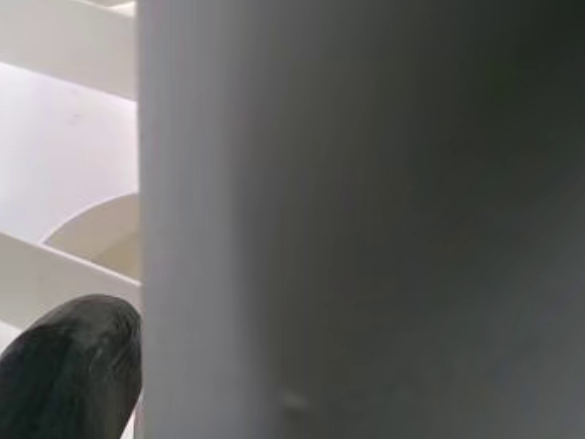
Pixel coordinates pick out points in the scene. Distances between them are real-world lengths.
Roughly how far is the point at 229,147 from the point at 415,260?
1.8 centimetres

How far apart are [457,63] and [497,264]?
0.67 inches

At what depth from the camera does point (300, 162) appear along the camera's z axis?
5.7cm

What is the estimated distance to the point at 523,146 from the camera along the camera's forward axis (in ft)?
0.179

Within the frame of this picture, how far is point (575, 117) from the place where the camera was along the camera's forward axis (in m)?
0.054

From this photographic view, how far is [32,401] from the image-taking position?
0.061m

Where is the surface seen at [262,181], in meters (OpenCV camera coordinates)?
(-0.003, -0.003, 0.058)

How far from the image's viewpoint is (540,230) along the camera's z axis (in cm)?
5.8

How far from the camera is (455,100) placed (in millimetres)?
53

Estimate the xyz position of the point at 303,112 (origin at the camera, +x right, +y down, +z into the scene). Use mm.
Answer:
(1, -9, 55)

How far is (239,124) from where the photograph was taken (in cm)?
5.8

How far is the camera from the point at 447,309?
0.059m

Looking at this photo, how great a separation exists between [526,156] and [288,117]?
0.019 m

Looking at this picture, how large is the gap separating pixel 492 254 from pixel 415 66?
0.055 ft

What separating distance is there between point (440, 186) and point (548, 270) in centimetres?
1.3

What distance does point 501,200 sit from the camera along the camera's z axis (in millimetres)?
56

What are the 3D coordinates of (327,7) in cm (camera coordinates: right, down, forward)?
(0.3, -1.6, 5.3)
